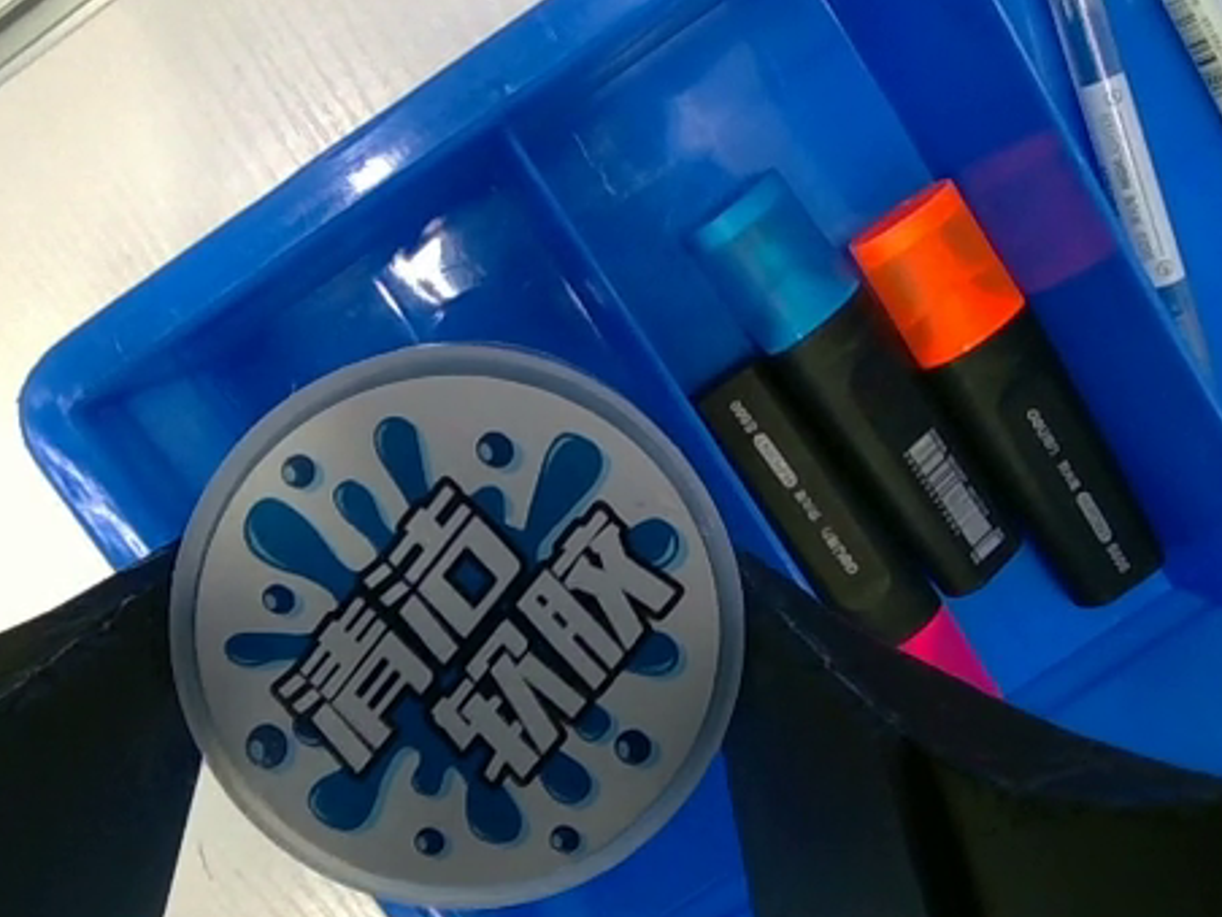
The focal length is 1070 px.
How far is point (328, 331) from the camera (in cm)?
24.3
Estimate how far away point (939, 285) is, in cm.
23.3
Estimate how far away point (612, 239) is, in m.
0.242
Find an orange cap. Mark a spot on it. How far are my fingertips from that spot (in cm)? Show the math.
Where the fingertips would meet: pixel (462, 567), depth ≈ 14.9 cm
Orange cap: pixel (942, 282), depth ≈ 23.3 cm
Forward = object depth - fingertip depth = 23.3 - 14.9 = 8.4 cm
Right of the fingertips ≈ 10.2 cm
Down from the fingertips ≈ -5.3 cm
Total distance = sqrt(forward^2 + right^2 + down^2) = sqrt(8.4^2 + 10.2^2 + (-5.3)^2) = 14.2 cm
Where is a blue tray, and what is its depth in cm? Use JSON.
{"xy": [834, 25], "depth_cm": 23.7}
